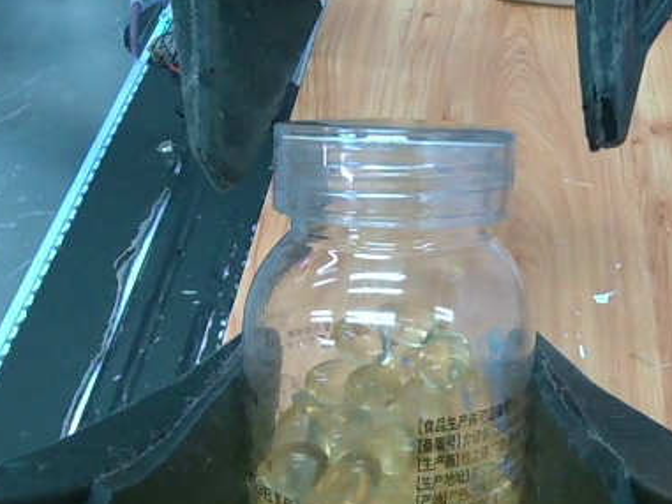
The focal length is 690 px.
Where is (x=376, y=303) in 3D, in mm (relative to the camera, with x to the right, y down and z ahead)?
(6, 7, 98)

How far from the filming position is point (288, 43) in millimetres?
154

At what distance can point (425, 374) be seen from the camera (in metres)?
0.098

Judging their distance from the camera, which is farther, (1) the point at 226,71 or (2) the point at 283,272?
(1) the point at 226,71

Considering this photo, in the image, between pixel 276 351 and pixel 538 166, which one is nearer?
pixel 276 351

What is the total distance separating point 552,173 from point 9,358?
360 millimetres

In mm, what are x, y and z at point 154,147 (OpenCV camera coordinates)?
(-124, -73, 496)

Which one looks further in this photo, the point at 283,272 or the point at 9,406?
the point at 9,406

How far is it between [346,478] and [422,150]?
4.8 centimetres

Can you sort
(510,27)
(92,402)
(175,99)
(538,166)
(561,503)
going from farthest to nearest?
1. (510,27)
2. (175,99)
3. (538,166)
4. (92,402)
5. (561,503)

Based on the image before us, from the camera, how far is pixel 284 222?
0.456m

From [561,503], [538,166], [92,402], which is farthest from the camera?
[538,166]

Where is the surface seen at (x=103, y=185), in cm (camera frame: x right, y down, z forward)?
(-15.3, -4.4, 47.8)

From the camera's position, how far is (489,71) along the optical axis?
535mm

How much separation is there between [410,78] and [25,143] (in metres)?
0.279

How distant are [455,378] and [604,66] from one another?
5.1cm

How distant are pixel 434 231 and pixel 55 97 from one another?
49.4 centimetres

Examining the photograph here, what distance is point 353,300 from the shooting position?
9.9cm

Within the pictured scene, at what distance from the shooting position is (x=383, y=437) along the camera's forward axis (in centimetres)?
9.9

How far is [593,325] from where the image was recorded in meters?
0.402

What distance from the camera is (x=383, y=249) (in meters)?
0.100

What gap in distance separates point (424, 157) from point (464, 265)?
0.057 feet

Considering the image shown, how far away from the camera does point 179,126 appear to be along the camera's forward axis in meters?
0.506
